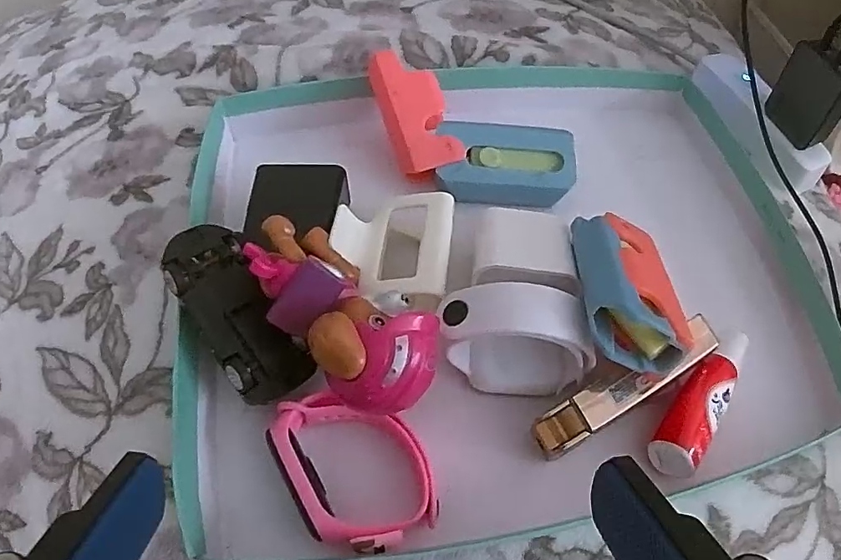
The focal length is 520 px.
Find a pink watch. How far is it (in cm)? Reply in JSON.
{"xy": [324, 526], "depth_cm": 16.1}
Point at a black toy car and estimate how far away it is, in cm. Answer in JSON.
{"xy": [204, 266], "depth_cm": 18.7}
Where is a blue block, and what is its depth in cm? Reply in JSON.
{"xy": [473, 179], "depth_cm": 23.2}
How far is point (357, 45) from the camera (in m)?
0.314
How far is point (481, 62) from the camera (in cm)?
30.6
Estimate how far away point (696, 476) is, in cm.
17.4
